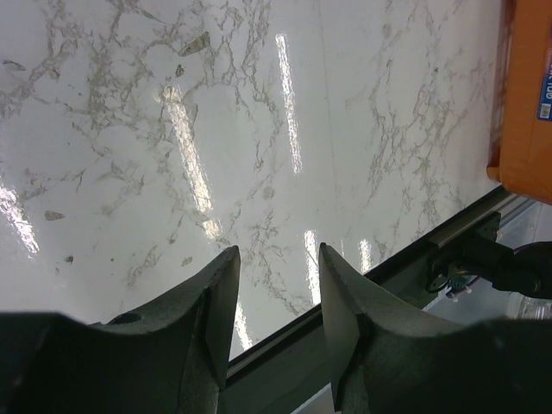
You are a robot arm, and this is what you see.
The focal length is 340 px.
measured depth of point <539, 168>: 18.5 inches.
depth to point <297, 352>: 16.3 inches.
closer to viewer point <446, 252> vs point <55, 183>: Point <55, 183>.
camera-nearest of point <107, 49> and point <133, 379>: Point <133, 379>.
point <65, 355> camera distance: 1.4 inches.
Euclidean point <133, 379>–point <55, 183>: 8.2 inches.
